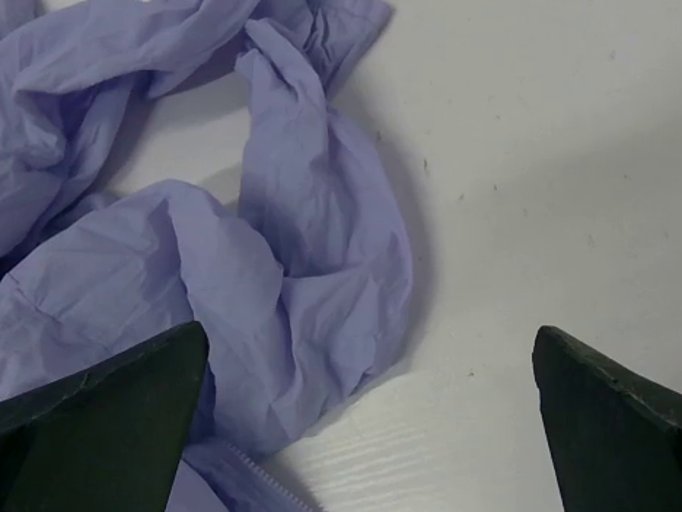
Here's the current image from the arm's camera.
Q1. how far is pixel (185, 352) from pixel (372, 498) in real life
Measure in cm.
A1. 21.1 centimeters.

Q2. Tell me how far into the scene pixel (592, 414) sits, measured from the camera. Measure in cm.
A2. 10.4 centimeters.

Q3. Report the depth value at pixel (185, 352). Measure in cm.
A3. 14.0 centimeters.

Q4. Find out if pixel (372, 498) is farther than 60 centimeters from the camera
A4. No.

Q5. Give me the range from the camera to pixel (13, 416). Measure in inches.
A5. 3.5 inches.

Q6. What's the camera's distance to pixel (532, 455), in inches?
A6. 11.3 inches.

